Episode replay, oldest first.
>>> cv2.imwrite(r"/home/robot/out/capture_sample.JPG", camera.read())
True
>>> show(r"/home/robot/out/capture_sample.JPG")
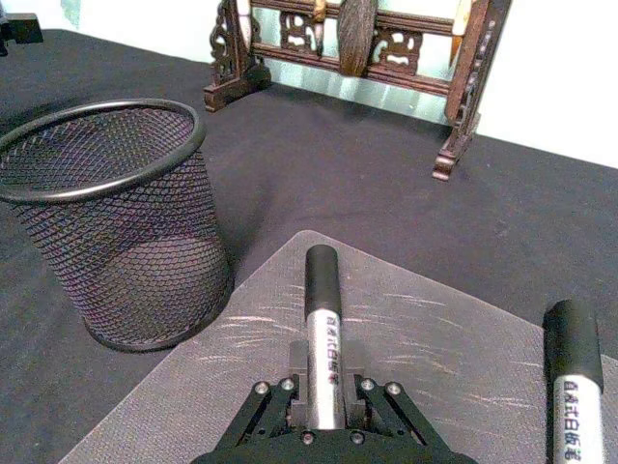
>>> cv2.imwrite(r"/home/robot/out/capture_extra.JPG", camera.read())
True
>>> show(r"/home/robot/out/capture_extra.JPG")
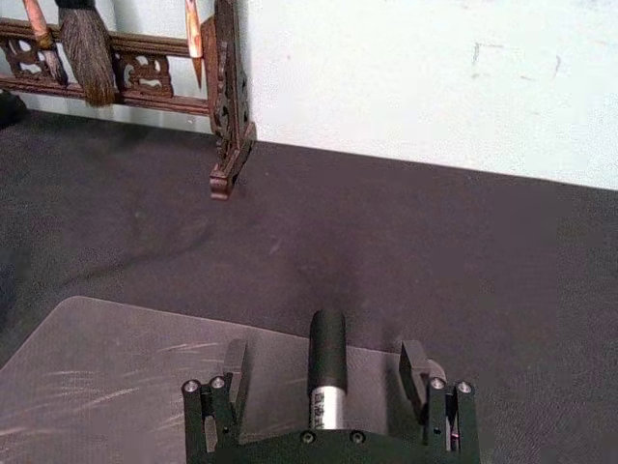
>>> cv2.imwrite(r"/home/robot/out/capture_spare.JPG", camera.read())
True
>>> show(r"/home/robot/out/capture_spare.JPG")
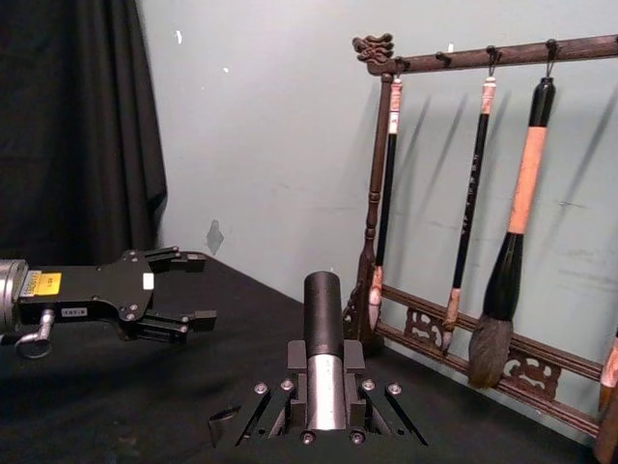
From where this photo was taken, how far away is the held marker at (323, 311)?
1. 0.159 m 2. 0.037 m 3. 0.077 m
1.
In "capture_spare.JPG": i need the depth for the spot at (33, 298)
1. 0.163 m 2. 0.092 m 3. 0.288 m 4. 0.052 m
3.
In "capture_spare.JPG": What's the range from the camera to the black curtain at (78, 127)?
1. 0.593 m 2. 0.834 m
2.
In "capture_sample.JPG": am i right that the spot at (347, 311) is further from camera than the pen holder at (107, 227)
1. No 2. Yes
2.
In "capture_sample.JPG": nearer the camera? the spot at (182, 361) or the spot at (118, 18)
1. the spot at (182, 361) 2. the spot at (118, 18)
1.
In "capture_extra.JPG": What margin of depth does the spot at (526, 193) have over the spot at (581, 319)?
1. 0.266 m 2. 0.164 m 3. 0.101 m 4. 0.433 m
3.
